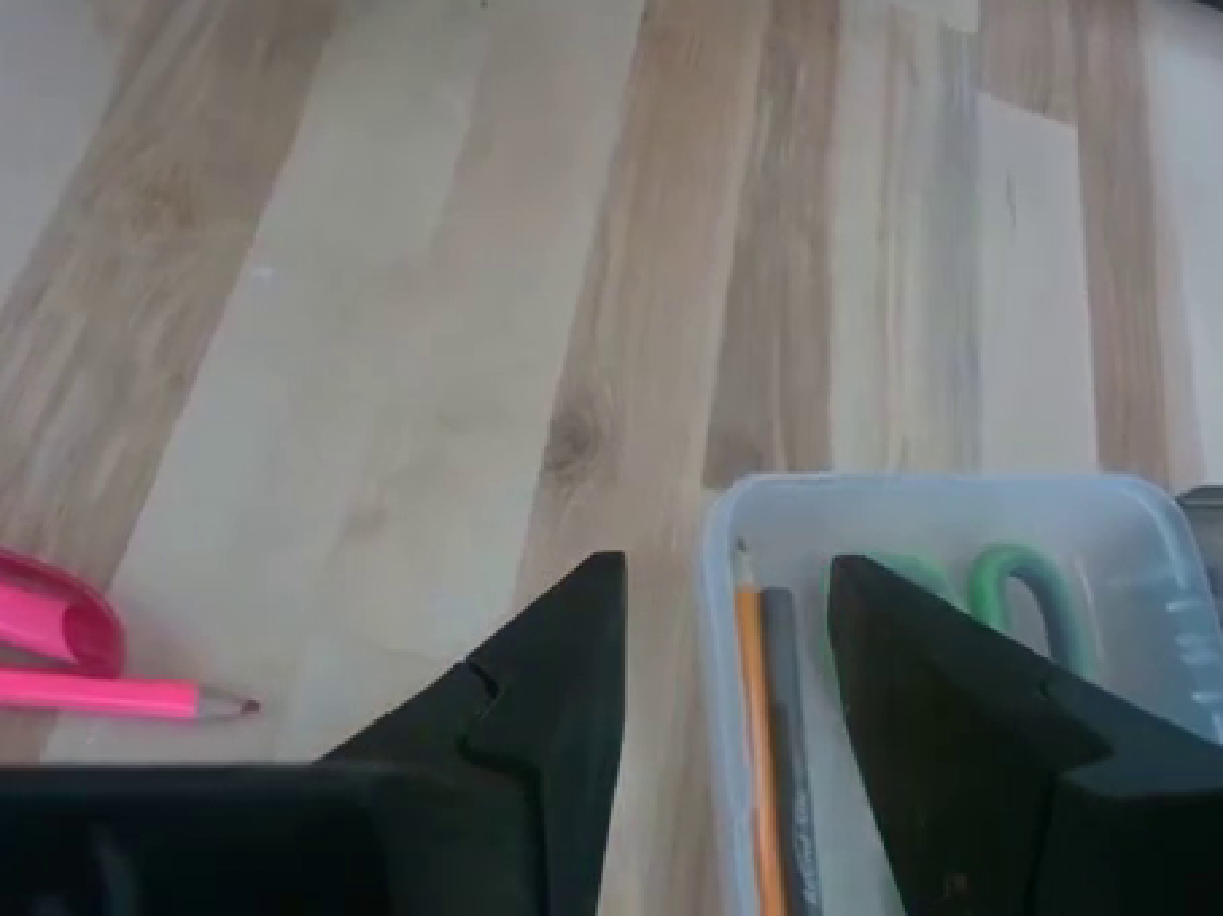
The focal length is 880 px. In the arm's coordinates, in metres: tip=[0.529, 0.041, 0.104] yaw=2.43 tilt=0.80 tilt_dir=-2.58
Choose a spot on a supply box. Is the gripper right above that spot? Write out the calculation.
Supply box: pixel (863, 515)
Spot straight below the gripper: (560, 693)
Error right in the picture ≈ 0.071 m
Error up in the picture ≈ 0.043 m
Picture right, in the arm's axes = (cos(yaw), sin(yaw)) = (cos(2.43), sin(2.43)) = (-0.757, 0.653)
Picture up, in the arm's axes = (-sin(yaw), cos(yaw)) = (-0.653, -0.757)
Move = error right × picture right + error up × picture up = 0.071 × (-0.757, 0.653) + 0.043 × (-0.653, -0.757) = (-0.082, 0.014) m
Goal = tip + move = (0.529, 0.041) + (-0.082, 0.014) = (0.447, 0.055) m
Length of the move = √((-0.082)² + 0.014²) = 0.083 m
Lined up (within 0.02 m)? 0.083 ≥ 0.02, so no
